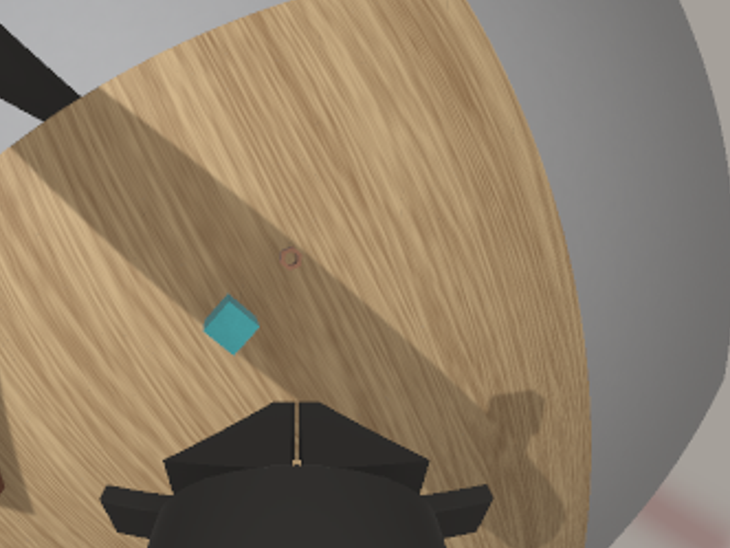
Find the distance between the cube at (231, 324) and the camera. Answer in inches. 9.9 inches
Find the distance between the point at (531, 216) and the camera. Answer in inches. 15.0 inches
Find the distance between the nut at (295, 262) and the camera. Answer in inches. 11.3 inches
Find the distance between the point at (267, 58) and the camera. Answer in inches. 10.2 inches
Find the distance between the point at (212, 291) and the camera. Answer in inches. 10.6 inches
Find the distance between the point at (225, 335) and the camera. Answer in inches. 9.9 inches
